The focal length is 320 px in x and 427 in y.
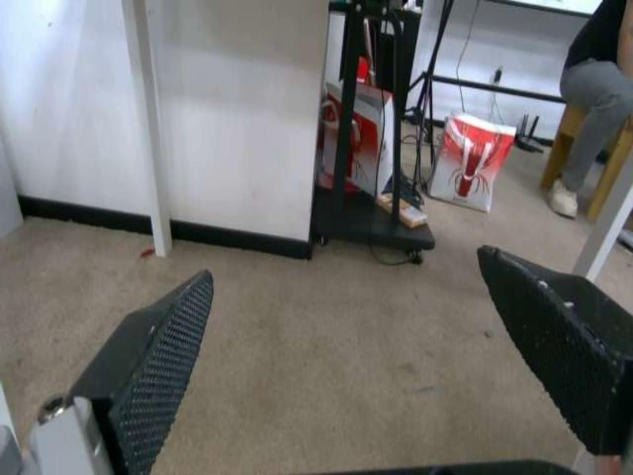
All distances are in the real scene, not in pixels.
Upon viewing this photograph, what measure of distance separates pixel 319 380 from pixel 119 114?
78.5 cm

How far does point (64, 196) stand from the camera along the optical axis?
3.309 feet

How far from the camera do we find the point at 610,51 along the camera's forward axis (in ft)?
5.19

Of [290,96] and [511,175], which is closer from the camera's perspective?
[290,96]

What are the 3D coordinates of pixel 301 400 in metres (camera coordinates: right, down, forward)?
(-0.032, 0.248, 0.669)

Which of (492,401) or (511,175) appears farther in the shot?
(511,175)

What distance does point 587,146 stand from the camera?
155.5 centimetres

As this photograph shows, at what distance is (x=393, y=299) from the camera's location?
956 mm

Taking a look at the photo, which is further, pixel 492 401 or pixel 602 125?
pixel 602 125

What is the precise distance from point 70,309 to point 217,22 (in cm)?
64.2

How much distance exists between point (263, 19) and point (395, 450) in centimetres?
80.0

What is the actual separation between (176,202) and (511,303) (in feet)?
3.38

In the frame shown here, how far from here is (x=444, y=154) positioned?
1.51m

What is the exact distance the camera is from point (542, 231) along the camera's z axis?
1.48m

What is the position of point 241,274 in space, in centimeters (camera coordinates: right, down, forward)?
(-22.0, 7.3, 95.1)

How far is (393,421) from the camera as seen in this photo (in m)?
0.66

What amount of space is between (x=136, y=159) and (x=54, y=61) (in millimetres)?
272

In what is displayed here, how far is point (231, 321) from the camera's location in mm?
808

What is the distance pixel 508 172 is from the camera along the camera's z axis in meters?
2.13

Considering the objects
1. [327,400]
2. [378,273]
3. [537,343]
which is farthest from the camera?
[378,273]

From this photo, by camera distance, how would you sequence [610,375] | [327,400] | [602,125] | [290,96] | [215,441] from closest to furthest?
1. [610,375]
2. [215,441]
3. [327,400]
4. [290,96]
5. [602,125]

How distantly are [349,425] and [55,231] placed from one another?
38.71 inches

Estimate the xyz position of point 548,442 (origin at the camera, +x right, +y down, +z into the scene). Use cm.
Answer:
(48.4, 31.4, 66.5)
